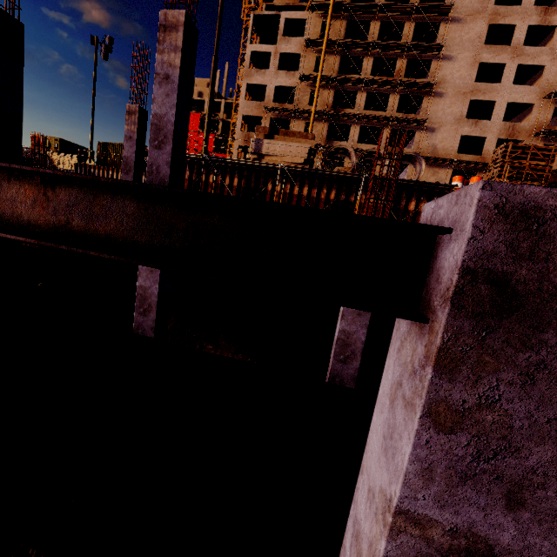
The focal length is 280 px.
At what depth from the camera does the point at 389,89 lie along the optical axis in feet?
113

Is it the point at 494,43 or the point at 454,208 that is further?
the point at 494,43

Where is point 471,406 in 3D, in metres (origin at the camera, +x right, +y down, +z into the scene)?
(0.68, 0.45, 0.99)

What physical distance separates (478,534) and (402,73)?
4453 centimetres

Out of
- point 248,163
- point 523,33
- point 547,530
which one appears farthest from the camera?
point 523,33

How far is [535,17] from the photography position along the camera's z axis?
30922 millimetres

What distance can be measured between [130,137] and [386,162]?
12.3m

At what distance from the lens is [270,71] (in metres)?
37.1

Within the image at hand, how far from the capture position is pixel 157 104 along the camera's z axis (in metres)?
6.26

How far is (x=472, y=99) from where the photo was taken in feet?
109

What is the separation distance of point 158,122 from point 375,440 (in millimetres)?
7280

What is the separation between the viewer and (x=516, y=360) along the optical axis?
94 centimetres

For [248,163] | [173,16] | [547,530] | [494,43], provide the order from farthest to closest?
1. [494,43]
2. [248,163]
3. [173,16]
4. [547,530]

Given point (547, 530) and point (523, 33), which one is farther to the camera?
point (523, 33)

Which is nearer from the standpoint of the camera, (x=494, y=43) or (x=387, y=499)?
(x=387, y=499)

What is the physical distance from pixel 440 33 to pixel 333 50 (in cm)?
1238

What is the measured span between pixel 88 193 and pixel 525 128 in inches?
1813

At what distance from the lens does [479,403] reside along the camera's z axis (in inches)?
38.6

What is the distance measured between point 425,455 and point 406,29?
47.0m

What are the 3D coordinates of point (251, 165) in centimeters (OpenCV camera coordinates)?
(-147, -603, 1490)

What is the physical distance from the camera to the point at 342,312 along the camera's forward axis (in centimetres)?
602

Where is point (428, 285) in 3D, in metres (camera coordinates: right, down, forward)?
(0.64, 0.03, 1.18)

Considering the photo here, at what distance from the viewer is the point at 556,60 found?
31016 mm
